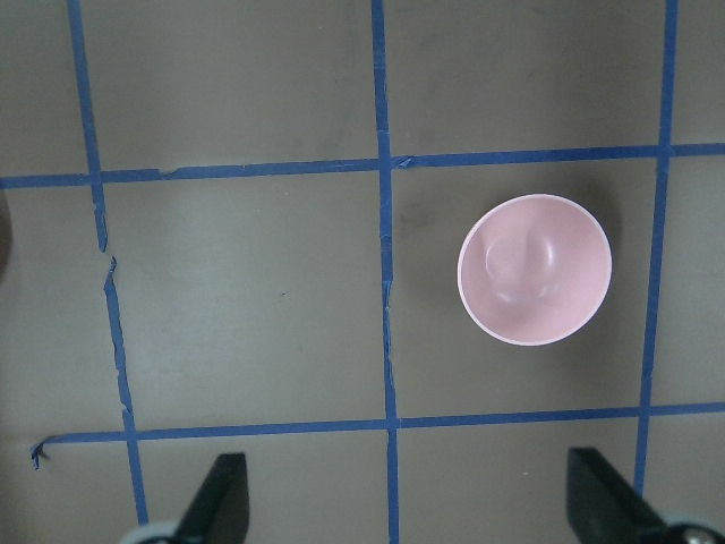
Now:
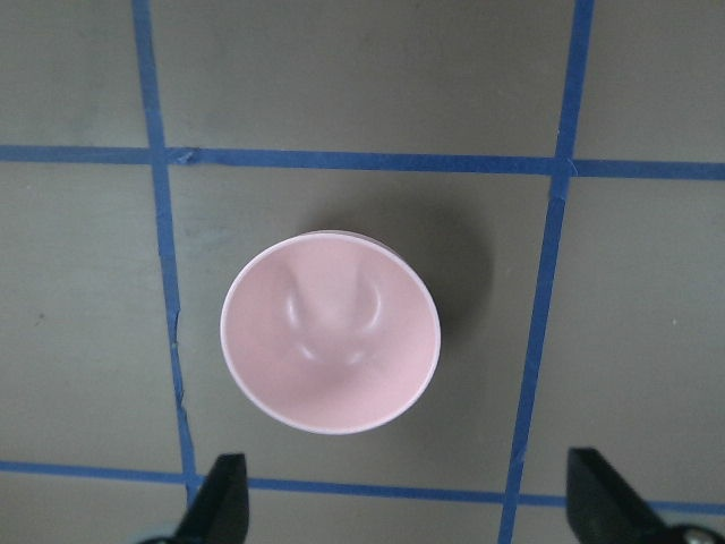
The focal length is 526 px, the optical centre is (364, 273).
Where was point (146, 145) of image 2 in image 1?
[377, 156]
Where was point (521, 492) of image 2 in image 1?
[652, 404]
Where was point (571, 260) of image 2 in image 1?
[675, 215]
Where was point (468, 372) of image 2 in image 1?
[607, 308]
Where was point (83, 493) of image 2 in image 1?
[299, 447]
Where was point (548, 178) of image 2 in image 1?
[655, 159]
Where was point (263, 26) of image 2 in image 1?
[463, 71]
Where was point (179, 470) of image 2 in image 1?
[383, 416]
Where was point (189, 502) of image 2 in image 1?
[389, 445]
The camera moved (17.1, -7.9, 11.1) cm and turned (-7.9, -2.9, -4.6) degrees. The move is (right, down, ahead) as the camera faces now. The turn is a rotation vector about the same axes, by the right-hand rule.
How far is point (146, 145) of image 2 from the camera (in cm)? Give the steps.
In image 1: (377, 156)
Lens distortion: small
Without the rotation = (377, 156) rotated by (7.9, 2.9, 4.6) degrees = (418, 79)
Parallax in x = 418 - 146 = 272 px
Pixels from centre = 418 - 364 = 54 px
Depth = (focal length × move right - pixels from centre × move ahead) / parallax = (526 × 17.1 - 54 × 11.1) / 272 = (8994.6 - 599.4) / 272 = 8395.2 / 272 = 30.9 cm
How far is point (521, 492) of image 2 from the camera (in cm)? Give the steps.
In image 1: (652, 404)
Lens distortion: small
Without the rotation = (652, 404) rotated by (7.9, 2.9, 4.6) degrees = (670, 355)
Parallax in x = 670 - 521 = 149 px
Pixels from centre = 670 - 364 = 306 px
Depth = (focal length × move right - pixels from centre × move ahead) / parallax = (526 × 17.1 - 306 × 11.1) / 149 = (8994.6 - 3396.6) / 149 = 5598 / 149 = 37.6 cm
